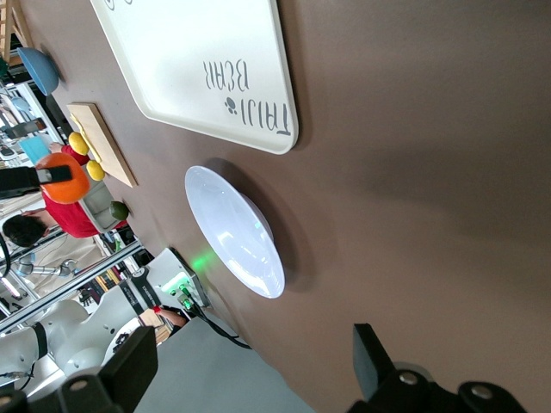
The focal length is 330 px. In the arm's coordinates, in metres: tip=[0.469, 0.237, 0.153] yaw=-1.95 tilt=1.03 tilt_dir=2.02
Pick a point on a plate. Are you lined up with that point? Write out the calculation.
Plate: pixel (234, 227)
Where the gripper would land, going straight down: (421, 187)
Gap right in the image ≈ -0.235 m
Gap up in the image ≈ -0.236 m
Image right, in the arm's axes = (cos(yaw), sin(yaw)) = (cos(-1.95), sin(-1.95)) = (-0.370, -0.929)
Image up, in the arm's axes = (-sin(yaw), cos(yaw)) = (0.929, -0.370)
Move = gap right × image right + gap up × image up = -0.235 × (-0.370, -0.929) + (-0.236) × (0.929, -0.370) = (-0.132, 0.306) m
Goal = tip + move = (0.469, 0.237) + (-0.132, 0.306) = (0.337, 0.543) m
Length of the move = √((-0.132)² + 0.306²) = 0.333 m
Lined up (within 0.02 m)? 0.333 ≥ 0.02, so no
